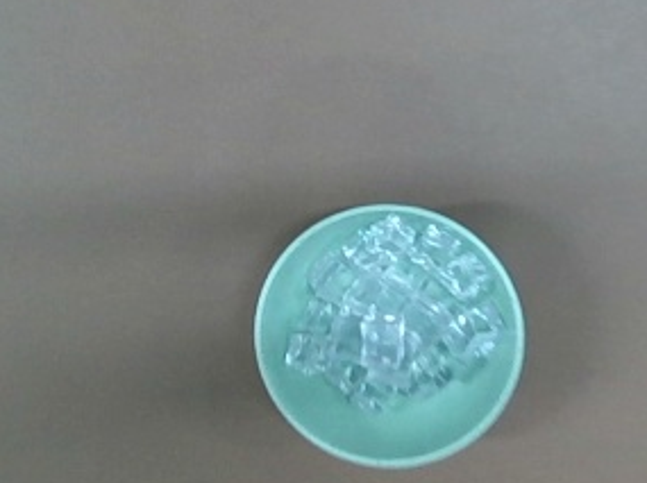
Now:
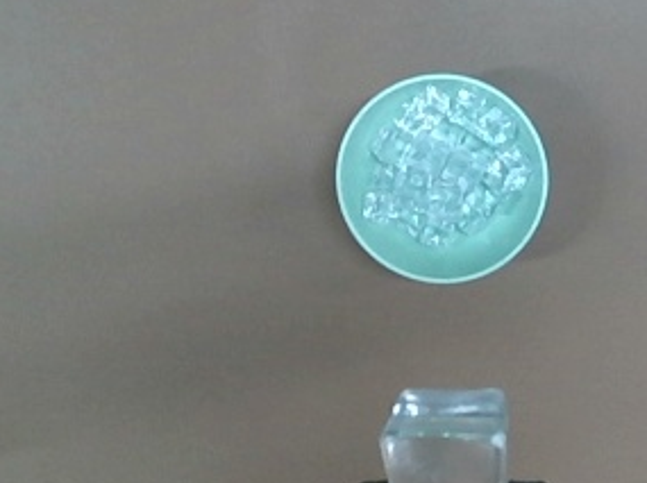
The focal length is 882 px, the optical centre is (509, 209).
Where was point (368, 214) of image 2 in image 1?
[292, 360]
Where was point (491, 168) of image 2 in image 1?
[453, 325]
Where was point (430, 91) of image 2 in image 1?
[392, 221]
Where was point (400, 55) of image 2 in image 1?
[364, 167]
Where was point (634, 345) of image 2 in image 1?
out of view
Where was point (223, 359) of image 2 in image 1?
out of view
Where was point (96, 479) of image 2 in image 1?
out of view
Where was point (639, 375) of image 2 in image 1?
out of view
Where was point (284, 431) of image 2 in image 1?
out of view
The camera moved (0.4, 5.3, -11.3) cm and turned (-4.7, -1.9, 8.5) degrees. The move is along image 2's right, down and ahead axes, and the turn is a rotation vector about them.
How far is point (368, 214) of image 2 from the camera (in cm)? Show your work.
Match in image 1: (292, 360)
Lens distortion: small
With the camera's turn undone = (292, 360) rotated by (4.7, 1.9, -8.5) degrees = (344, 313)
Disparity in y = 313 − 214 = 99 px
Pixels from centre = 313 − 209 = 104 px
Depth = (focal length × move down − pixels from centre × move ahead) ÷ disparity = (882 × 5.3 − 104 × (-11.3)) ÷ 99 = (4674.6 − (-1175.2)) ÷ 99 = 5849.8 ÷ 99 = 59.1 cm
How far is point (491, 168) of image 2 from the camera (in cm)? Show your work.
Match in image 1: (453, 325)
Lens distortion: small
With the camera's turn undone = (453, 325) rotated by (4.7, 1.9, -8.5) degrees = (495, 257)
Disparity in y = 257 − 168 = 89 px
Pixels from centre = 257 − 209 = 48 px
Depth = (focal length × move down − pixels from centre × move ahead) ÷ disparity = (882 × 5.3 − 48 × (-11.3)) ÷ 89 = (4674.6 − (-542.4)) ÷ 89 = 5217 ÷ 89 = 58.6 cm
